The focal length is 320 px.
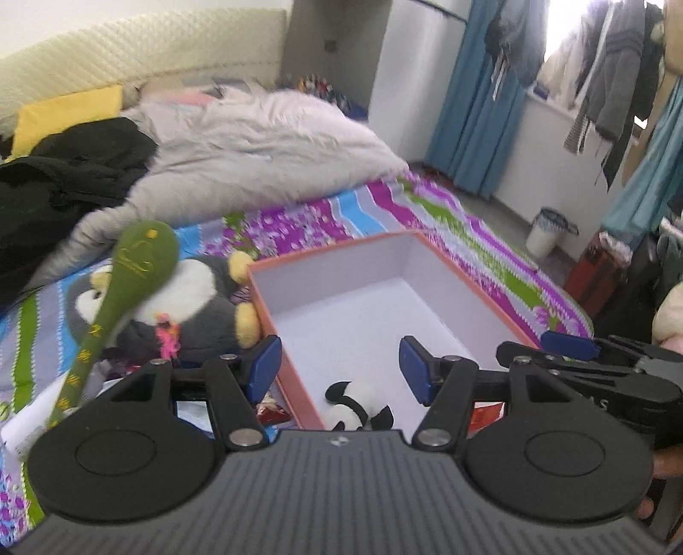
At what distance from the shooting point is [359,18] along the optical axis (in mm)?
1541

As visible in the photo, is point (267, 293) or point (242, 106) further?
point (242, 106)

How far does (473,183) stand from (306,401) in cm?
228.5

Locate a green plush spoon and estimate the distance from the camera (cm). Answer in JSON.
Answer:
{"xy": [141, 260], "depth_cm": 35.9}

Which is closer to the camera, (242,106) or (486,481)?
(486,481)

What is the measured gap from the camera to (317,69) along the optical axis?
183.4 cm

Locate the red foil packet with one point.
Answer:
[484, 416]

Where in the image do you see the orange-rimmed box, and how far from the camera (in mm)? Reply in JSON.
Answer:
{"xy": [324, 273], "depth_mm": 513}

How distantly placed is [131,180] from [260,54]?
1453 millimetres

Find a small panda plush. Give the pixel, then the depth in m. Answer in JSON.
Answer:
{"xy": [356, 405], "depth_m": 0.361}

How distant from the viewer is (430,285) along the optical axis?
1.828 feet

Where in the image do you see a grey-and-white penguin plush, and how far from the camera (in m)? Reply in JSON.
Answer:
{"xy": [197, 299], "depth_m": 0.389}

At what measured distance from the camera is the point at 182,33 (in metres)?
1.205

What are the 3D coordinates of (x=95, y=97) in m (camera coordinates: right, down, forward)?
(-1.224, -0.852, 1.063)

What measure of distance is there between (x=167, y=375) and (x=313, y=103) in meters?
1.367

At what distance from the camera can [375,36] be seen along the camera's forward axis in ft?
5.008

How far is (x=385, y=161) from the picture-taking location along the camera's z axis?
0.995 meters

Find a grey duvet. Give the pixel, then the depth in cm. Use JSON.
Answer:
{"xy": [265, 141], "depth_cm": 89.3}

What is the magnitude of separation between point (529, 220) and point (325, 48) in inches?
74.67

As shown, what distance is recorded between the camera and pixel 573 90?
39.65 inches

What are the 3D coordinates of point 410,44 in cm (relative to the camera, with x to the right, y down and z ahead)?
(42.8, -138.9, 159.4)

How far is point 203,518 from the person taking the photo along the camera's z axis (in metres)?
0.036

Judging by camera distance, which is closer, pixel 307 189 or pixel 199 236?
pixel 199 236
